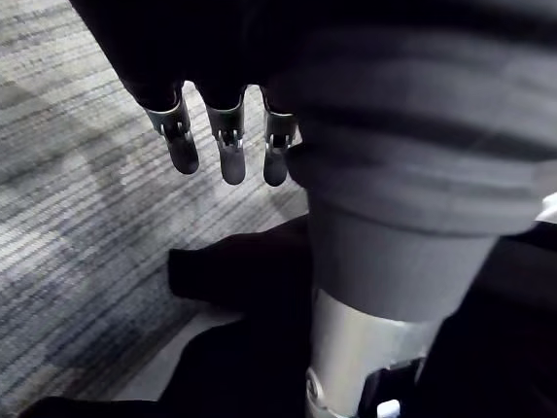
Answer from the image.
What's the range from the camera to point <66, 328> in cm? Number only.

24.1

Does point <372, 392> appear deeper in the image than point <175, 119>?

No.

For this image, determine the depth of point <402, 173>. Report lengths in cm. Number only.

5.5

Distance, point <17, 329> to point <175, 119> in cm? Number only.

21.7

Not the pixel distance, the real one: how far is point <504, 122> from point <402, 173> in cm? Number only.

1.7

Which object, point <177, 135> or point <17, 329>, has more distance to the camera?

point <17, 329>

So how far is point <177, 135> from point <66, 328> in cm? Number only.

20.4

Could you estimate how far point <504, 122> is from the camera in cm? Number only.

4.8

